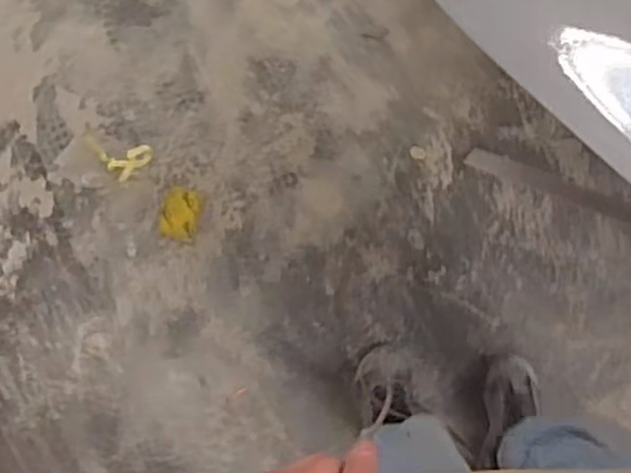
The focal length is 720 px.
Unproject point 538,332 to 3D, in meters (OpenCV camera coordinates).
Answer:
(0.446, 0.192, 1.427)

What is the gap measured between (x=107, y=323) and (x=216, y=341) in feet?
0.706

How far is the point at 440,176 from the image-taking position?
4.680ft

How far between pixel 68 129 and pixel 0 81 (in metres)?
0.163

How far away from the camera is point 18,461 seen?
1386 millimetres

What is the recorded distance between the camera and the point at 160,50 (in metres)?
1.412

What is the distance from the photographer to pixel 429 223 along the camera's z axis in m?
1.430

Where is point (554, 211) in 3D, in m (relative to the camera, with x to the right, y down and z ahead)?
(0.477, -0.049, 1.429)

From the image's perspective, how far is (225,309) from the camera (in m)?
1.404

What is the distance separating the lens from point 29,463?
4.557 feet

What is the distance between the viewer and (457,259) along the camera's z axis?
1.429m

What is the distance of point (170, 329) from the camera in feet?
4.604

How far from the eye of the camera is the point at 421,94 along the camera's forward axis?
1429 millimetres

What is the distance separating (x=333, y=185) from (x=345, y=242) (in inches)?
4.55

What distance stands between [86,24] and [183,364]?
2.261 ft

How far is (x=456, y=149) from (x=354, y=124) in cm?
20.9

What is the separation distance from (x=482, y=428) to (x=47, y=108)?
1065 mm

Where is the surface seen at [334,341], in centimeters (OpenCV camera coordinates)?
(3.8, 20.6, 140.9)
